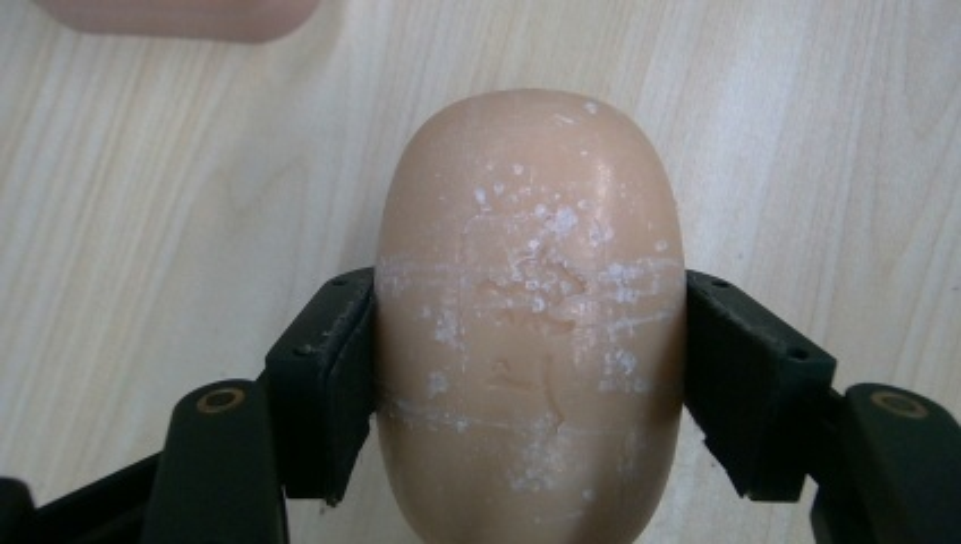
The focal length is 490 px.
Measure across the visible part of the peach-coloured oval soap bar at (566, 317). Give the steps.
Real span ≈ 5.1 cm
Edge pixels: (379, 317), (683, 317)
Apparent span = 683 − 379 = 304 px
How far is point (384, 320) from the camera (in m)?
0.082
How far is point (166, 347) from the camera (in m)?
0.138
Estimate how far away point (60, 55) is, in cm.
14.3
